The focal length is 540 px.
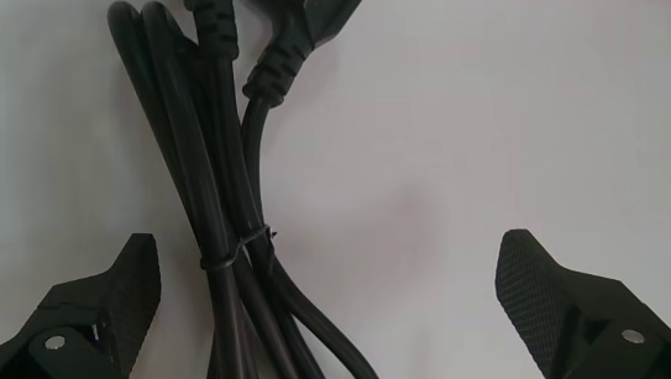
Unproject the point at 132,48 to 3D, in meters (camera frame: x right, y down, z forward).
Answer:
(-0.052, -0.036, 0.138)

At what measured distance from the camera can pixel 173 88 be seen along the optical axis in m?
0.135

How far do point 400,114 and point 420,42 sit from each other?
2.9 centimetres

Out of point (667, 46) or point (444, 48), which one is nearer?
point (444, 48)

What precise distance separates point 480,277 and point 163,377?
0.127m

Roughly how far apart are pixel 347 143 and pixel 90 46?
8.6 centimetres

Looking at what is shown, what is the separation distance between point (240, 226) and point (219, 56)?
46 millimetres

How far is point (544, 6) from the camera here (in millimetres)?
240

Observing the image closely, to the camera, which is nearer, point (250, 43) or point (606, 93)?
point (250, 43)

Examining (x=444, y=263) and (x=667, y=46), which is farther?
(x=667, y=46)

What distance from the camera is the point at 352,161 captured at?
0.188 metres

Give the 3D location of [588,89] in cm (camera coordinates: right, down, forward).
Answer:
(11.4, -4.5, 25.3)

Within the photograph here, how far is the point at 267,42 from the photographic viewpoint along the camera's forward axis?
17.6 centimetres

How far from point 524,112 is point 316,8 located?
0.109m

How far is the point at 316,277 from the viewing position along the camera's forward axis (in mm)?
178

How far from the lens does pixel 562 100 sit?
9.57 inches

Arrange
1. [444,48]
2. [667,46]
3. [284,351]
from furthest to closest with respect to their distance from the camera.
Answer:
[667,46]
[444,48]
[284,351]

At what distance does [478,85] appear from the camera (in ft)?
0.719

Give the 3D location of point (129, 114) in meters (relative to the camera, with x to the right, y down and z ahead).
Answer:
(-0.059, -0.022, 0.152)

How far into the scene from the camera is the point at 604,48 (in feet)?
0.858

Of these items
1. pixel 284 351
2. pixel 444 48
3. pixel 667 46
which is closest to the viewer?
pixel 284 351

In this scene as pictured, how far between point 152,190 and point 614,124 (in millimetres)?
216

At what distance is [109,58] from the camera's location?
0.149 metres
